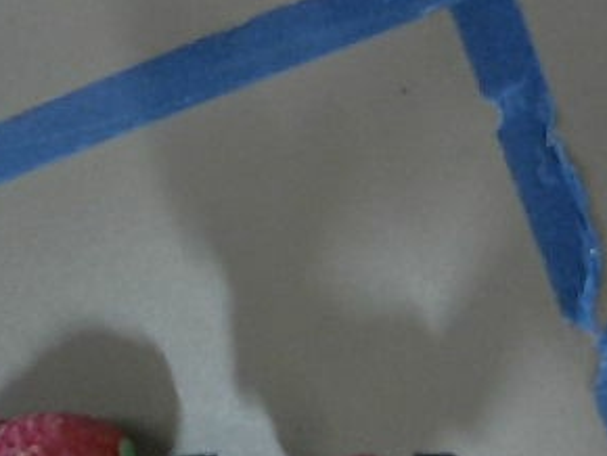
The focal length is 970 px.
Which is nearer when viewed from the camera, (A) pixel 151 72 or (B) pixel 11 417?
(A) pixel 151 72

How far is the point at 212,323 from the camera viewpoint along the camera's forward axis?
17.1 centimetres

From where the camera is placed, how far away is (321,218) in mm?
163

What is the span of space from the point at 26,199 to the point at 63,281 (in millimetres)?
16

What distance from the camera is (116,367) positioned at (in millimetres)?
175

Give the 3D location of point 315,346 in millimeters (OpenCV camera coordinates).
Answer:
(2, 20, 170)

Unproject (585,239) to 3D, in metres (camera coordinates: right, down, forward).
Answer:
(0.045, 0.002, 0.159)

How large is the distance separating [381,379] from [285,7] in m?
0.07

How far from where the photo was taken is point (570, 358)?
0.543 feet

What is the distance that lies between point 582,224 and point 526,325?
0.02 meters

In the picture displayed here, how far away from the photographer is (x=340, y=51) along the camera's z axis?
0.505ft

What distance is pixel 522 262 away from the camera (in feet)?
0.53

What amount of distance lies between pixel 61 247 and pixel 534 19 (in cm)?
8.8

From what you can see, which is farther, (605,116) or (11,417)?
(11,417)

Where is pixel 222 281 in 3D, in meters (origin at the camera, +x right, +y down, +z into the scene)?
(-0.014, 0.009, 0.168)

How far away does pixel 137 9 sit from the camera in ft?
0.51

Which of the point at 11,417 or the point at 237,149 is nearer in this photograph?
the point at 237,149

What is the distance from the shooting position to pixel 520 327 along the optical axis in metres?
0.17

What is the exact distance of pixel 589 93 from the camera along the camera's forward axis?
0.15 meters
